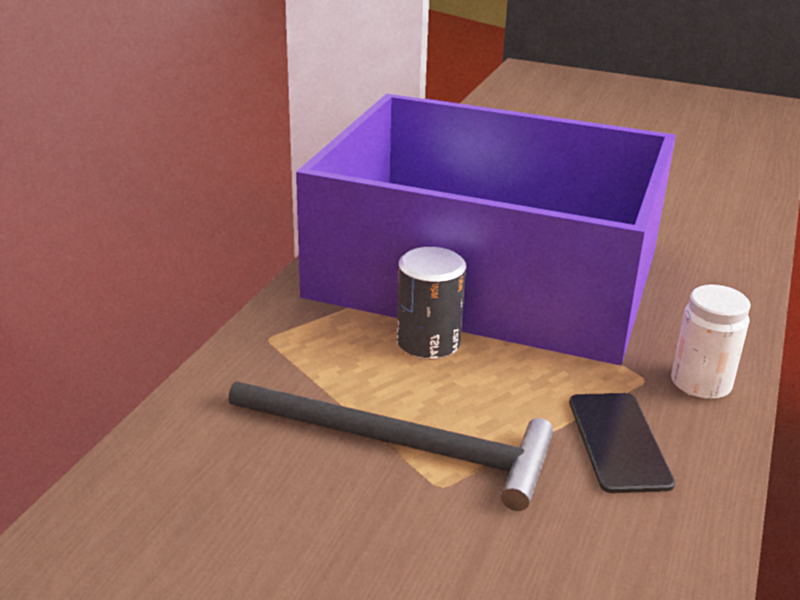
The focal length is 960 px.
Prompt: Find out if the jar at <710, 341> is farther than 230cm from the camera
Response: No.

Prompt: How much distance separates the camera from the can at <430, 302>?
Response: About 105.1cm.

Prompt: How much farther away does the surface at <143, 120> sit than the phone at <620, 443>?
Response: It's 282.3cm farther away.

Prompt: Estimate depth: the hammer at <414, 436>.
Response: I'd say 94.4cm.

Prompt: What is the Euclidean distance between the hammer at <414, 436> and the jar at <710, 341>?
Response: Estimated: 32.6cm.

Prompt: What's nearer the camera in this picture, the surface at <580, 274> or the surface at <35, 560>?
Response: The surface at <35, 560> is closer to the camera.

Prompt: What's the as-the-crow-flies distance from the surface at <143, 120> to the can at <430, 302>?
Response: That's roughly 301.0cm.

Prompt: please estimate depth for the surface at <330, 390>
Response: 104.0cm, roughly.

